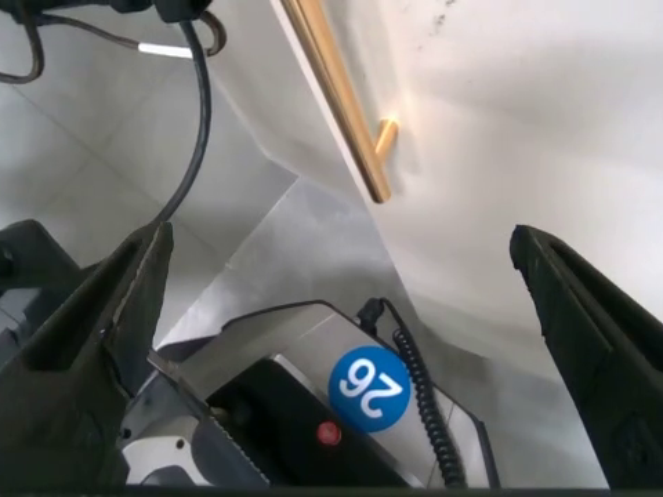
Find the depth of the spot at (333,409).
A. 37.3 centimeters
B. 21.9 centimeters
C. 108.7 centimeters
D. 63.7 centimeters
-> D
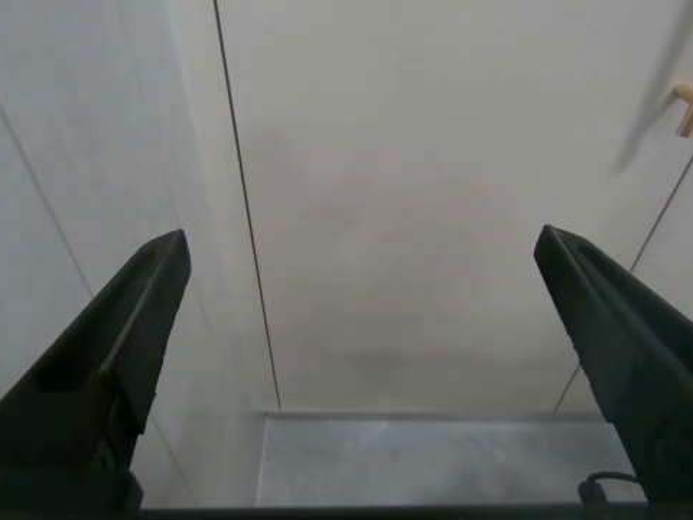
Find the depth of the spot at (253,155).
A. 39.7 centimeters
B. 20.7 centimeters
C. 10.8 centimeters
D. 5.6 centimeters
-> A
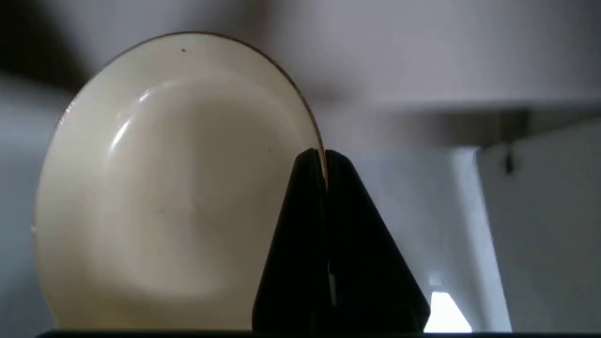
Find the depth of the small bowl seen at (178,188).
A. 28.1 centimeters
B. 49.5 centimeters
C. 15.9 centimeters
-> C
